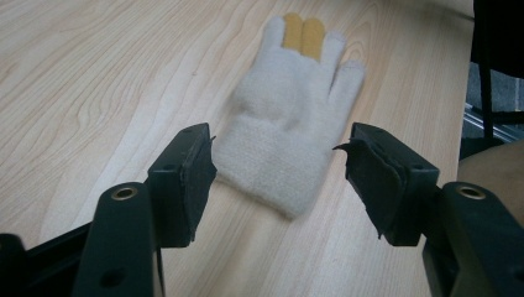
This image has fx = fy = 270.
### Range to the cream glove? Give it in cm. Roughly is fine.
23 centimeters

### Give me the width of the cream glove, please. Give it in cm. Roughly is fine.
9 centimeters

